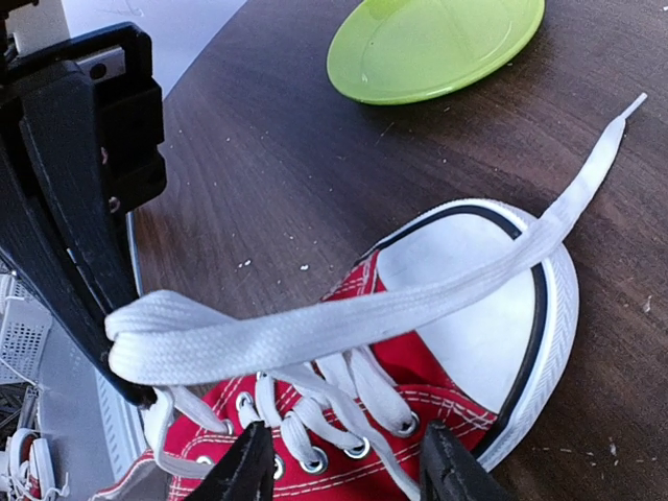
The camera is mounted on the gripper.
z offset the surface at column 161, row 184 from the surface at column 86, row 195 (centimeters) ... 6.6
the surface at column 375, row 431 depth estimate (centimeters) ... 9.2
camera-to-surface at column 76, row 394 distance (centimeters) ... 35.1
viewer distance to the surface at column 504, row 49 (centimeters) ... 14.6
estimated 3D distance, the surface at column 76, row 394 to the surface at column 375, row 431 (centimeters) ... 46.3
the surface at column 400, row 354 depth value (centimeters) ... 10.0
est. distance the surface at column 86, row 195 to the surface at column 343, row 374 (centimeters) ... 8.6
depth of the surface at column 343, row 374 (centimeters) ... 10.4
